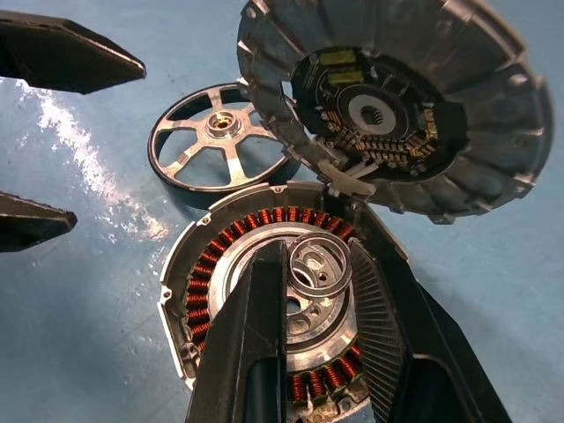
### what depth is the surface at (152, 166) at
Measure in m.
0.183

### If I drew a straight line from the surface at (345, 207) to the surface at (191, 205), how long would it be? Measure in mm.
82

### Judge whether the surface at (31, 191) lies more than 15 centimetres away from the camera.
Yes.

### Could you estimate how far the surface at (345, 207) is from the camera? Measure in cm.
15.1

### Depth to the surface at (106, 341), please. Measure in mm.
159

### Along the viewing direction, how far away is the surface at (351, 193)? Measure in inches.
5.6

